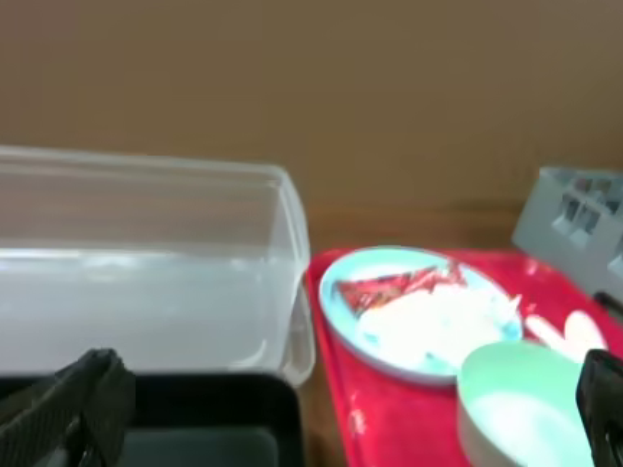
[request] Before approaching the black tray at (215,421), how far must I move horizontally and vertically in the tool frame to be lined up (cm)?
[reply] 8.9 cm to the left, 18.0 cm down.
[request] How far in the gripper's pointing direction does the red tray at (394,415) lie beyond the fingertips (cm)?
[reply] Approximately 16.0 cm.
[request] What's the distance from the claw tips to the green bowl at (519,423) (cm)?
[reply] Approximately 28.4 cm.
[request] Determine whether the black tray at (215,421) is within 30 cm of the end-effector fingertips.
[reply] Yes.
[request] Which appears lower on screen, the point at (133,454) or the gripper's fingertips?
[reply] The point at (133,454).
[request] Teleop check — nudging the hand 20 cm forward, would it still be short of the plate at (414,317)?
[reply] Yes.
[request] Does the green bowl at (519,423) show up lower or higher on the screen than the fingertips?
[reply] Lower.
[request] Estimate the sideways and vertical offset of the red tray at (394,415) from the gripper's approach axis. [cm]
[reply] 2.7 cm to the right, 20.2 cm down.
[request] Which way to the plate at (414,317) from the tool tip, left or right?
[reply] Right.
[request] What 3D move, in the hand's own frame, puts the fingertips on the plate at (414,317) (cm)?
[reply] 5.4 cm to the right, 20.6 cm down, 27.1 cm forward.
